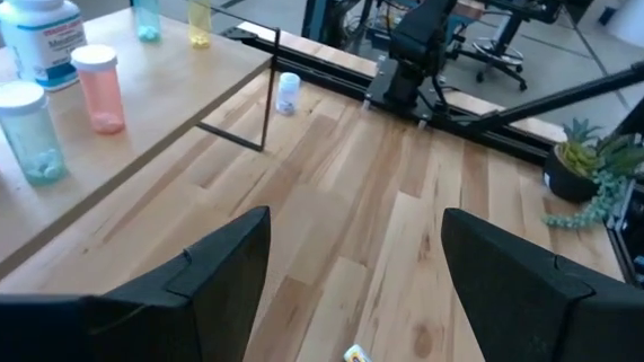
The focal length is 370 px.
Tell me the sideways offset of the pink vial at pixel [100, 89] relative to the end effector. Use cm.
17.2 cm left
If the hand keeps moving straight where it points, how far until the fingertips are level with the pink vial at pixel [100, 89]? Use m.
~0.160 m
